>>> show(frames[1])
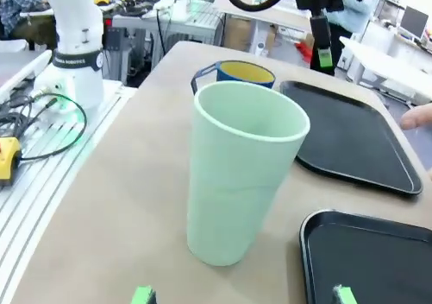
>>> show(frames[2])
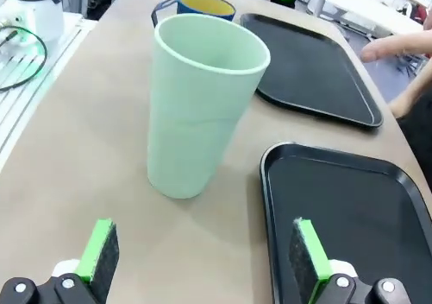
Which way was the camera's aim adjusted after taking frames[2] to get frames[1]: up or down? up
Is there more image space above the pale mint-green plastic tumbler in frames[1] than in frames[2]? yes
